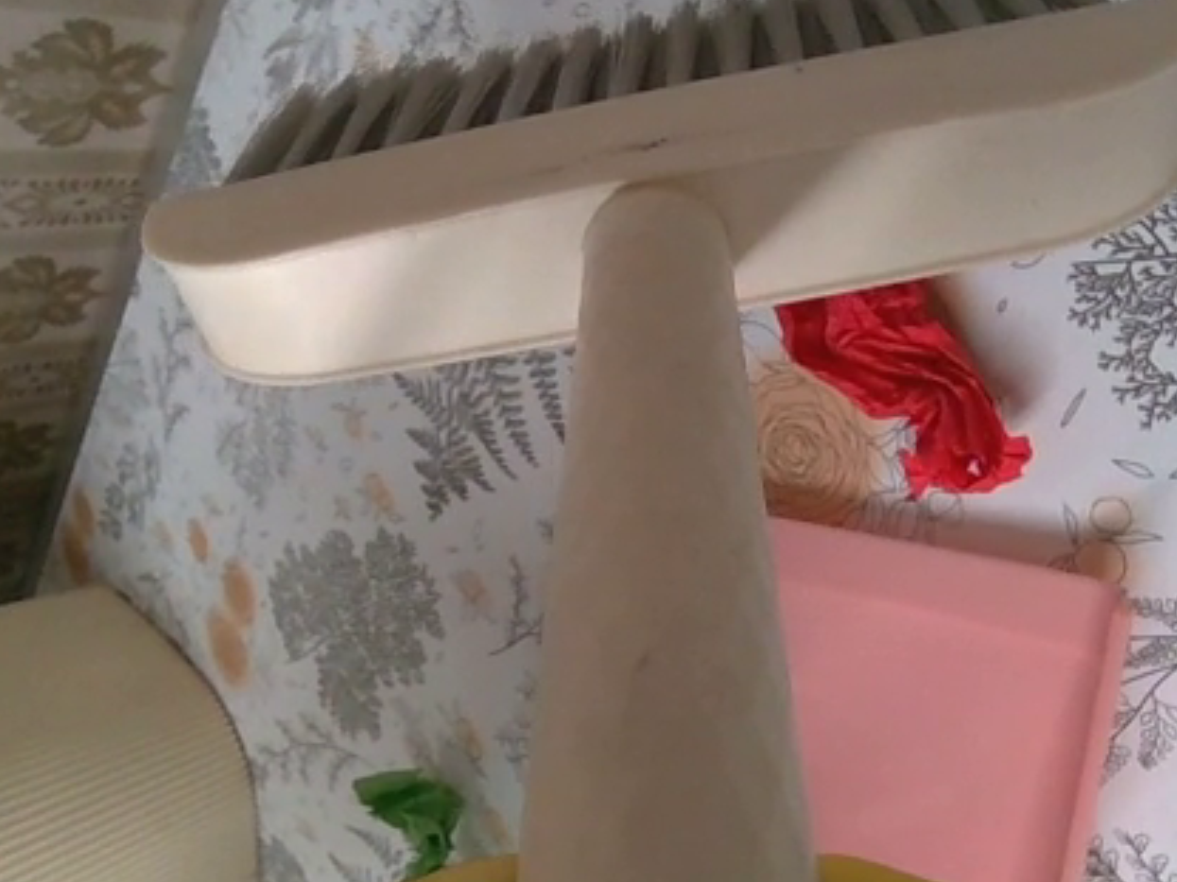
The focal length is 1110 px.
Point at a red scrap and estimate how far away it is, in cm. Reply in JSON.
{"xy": [900, 375], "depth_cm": 23.3}
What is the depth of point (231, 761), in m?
0.547
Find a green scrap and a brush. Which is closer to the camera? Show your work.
Green scrap: pixel (412, 806), depth ≈ 41.5 cm
Brush: pixel (701, 163), depth ≈ 14.7 cm
Comparison: 14.7 < 41.5
Answer: brush
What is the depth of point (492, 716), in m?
0.398
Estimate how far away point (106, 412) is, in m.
0.570
